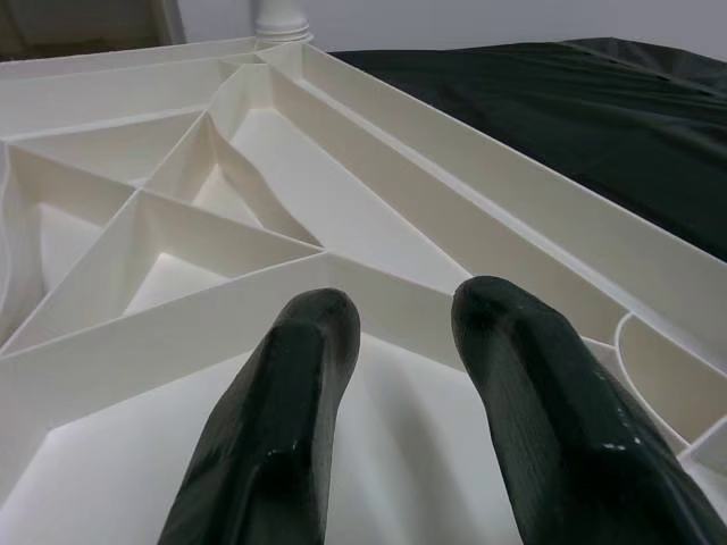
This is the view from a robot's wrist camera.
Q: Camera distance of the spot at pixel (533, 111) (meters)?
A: about 0.418 m
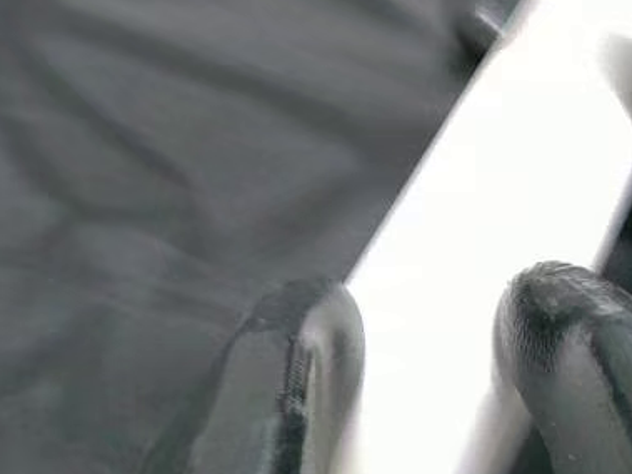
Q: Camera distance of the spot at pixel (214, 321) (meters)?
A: about 0.159 m
